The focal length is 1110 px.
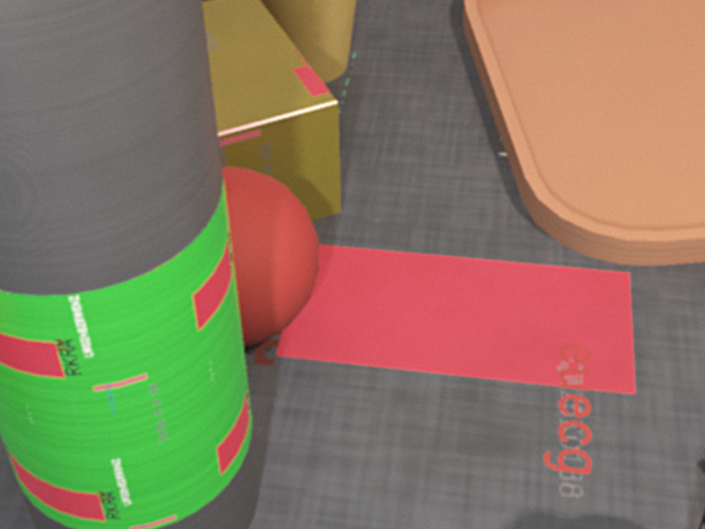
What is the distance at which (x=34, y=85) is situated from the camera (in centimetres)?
25.3

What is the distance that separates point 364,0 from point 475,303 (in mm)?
275

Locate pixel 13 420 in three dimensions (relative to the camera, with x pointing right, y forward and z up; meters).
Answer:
(-0.107, 0.348, -0.049)

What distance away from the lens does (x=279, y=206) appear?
1.506ft

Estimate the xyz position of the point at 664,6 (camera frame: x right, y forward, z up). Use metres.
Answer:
(0.193, 0.689, 0.159)

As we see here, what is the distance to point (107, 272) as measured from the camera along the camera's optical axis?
0.30m

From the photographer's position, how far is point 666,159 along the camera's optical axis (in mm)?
580

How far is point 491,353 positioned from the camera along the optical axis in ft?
1.60

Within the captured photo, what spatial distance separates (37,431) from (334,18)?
0.34m

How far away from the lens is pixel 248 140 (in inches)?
19.79

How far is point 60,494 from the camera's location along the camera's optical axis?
1.203ft

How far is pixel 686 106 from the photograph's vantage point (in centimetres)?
61.3

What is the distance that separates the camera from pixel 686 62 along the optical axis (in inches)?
25.36

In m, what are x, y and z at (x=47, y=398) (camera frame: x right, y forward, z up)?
(-0.091, 0.330, -0.040)
